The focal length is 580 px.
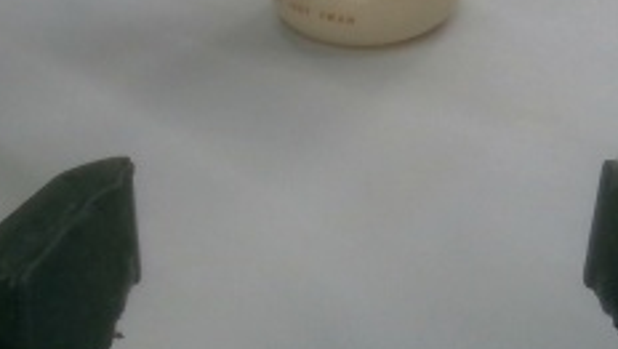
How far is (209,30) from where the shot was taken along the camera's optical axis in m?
0.32

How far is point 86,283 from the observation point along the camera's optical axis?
0.07 meters

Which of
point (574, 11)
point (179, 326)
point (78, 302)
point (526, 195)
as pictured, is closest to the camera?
point (78, 302)

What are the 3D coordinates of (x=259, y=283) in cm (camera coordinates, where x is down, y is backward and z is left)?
(3.6, -19.4, 1.6)

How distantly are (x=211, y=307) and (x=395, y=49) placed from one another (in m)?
0.17

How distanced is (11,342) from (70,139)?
0.684 feet

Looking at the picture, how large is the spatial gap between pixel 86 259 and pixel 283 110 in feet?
0.63

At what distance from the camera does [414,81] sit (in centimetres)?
27.4

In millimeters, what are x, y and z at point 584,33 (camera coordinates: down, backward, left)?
(-74, -298, -143)

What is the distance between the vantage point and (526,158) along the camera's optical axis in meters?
0.23

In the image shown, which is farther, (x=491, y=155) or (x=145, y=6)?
(x=145, y=6)

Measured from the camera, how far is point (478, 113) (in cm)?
25.4

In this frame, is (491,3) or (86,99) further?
(491,3)

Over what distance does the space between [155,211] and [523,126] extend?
0.15 metres

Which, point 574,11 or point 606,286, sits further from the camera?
point 574,11

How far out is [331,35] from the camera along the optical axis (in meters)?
0.29

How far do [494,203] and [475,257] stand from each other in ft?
0.09

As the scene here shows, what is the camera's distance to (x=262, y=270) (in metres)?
0.20

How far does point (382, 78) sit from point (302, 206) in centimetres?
9.0

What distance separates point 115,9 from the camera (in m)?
0.34

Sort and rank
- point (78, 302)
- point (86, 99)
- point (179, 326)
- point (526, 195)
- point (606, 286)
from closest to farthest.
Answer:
1. point (78, 302)
2. point (606, 286)
3. point (179, 326)
4. point (526, 195)
5. point (86, 99)

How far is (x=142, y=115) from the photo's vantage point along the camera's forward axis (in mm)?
265

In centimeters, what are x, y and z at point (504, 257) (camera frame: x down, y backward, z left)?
(2.8, -19.7, -6.6)
